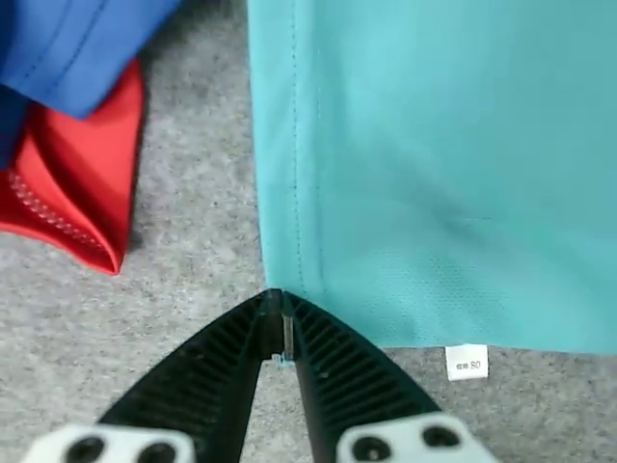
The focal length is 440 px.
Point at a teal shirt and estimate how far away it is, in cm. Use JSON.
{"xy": [434, 164], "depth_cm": 13.4}
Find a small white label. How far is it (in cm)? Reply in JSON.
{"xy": [466, 365], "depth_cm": 17.2}
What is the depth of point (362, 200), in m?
0.138
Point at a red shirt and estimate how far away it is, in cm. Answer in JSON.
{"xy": [77, 182], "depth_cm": 13.6}
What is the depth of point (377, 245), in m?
0.143
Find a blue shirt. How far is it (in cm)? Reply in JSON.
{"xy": [67, 47], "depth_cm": 10.6}
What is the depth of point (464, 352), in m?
0.169
